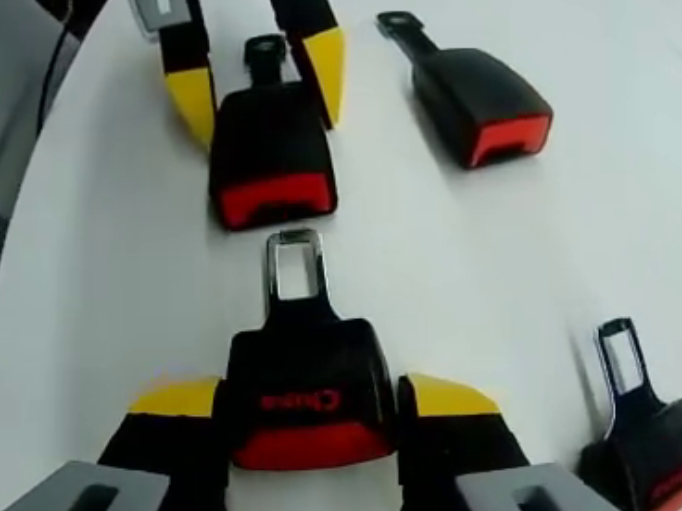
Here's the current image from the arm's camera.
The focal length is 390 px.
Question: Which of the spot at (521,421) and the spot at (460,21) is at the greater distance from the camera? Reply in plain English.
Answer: Comparing the spot at (521,421) with the spot at (460,21), the object at greater depth is the spot at (460,21).

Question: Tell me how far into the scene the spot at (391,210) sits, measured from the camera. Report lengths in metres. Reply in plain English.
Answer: From the lens, the spot at (391,210) is about 0.170 metres away.

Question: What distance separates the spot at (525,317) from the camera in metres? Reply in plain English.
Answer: Seen from the camera, the spot at (525,317) lies at a depth of 0.144 metres.

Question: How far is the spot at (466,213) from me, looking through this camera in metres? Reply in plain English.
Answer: The spot at (466,213) is at a depth of 0.168 metres.

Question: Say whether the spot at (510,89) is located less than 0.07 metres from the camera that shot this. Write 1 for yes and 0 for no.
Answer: 0

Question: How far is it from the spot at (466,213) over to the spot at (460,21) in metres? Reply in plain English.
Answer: The direct distance between the spot at (466,213) and the spot at (460,21) works out to 0.189 metres.

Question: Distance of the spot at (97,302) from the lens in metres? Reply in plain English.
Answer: The spot at (97,302) lies at roughly 0.148 metres from the camera.

